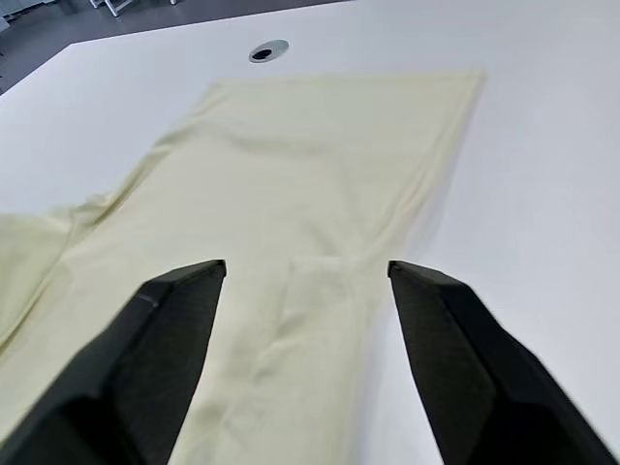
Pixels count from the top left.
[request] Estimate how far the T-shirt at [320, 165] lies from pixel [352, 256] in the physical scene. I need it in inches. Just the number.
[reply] 3.8
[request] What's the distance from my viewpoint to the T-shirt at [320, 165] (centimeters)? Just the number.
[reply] 25.5
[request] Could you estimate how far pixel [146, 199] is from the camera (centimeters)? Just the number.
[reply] 29.1
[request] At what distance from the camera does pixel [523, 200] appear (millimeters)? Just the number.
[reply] 198
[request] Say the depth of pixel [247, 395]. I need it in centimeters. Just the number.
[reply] 16.7
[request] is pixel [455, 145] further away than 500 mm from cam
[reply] no
